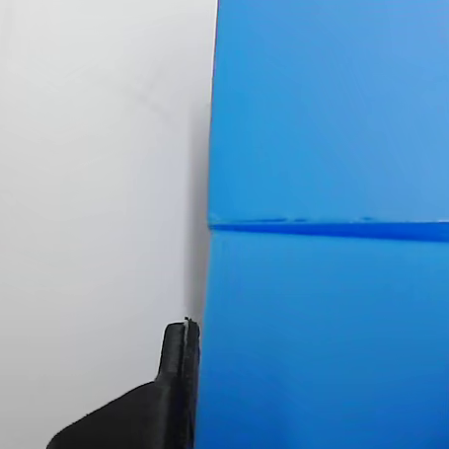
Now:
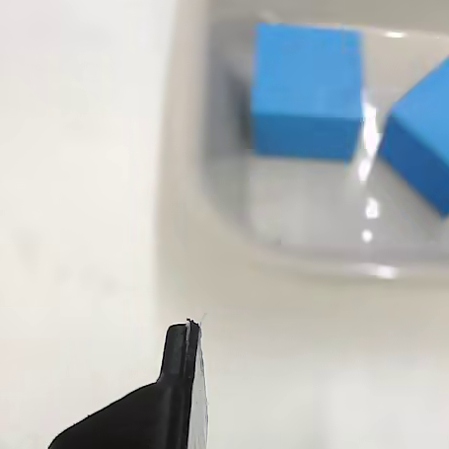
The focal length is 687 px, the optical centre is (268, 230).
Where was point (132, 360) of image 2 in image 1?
out of view
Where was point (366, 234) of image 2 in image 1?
out of view
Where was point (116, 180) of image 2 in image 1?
out of view
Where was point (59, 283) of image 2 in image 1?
out of view
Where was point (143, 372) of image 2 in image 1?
out of view
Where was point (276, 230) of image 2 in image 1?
out of view
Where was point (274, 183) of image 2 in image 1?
out of view
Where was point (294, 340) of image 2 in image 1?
out of view
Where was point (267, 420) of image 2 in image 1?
out of view
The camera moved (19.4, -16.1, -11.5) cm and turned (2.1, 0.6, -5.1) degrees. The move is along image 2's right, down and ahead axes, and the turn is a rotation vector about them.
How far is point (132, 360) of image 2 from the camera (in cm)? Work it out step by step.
Match in image 1: out of view, so can't triangulate
Depth by eye ≈ 30.6 cm
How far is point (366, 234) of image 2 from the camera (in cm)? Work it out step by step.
Match in image 1: out of view, so can't triangulate
Depth by eye ≈ 32.5 cm
